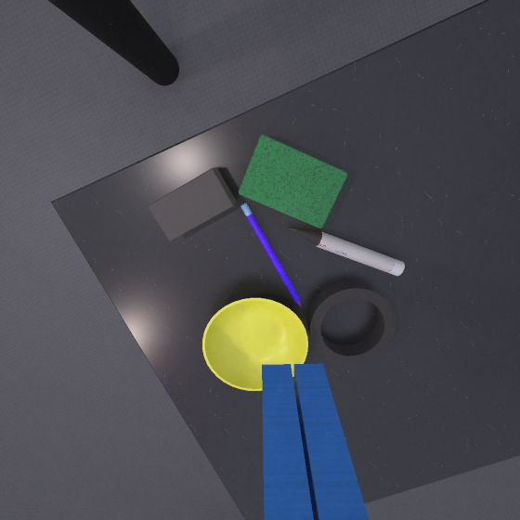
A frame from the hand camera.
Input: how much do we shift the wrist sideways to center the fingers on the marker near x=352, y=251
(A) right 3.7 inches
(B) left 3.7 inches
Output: A
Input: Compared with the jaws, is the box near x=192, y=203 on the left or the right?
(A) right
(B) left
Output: B
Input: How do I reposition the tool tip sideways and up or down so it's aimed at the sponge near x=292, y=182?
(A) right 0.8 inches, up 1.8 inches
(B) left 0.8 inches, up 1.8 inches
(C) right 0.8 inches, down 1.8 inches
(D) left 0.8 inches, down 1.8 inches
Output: A
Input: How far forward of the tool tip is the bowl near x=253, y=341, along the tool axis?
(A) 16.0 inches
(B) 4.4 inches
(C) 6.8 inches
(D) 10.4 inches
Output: D
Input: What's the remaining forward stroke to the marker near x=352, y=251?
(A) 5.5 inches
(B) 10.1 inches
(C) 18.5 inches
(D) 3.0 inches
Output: B
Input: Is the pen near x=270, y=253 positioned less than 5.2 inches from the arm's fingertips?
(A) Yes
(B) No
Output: B
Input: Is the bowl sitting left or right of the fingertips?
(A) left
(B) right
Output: A
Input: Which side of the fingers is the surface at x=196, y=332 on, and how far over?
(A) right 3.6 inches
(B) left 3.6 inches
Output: B
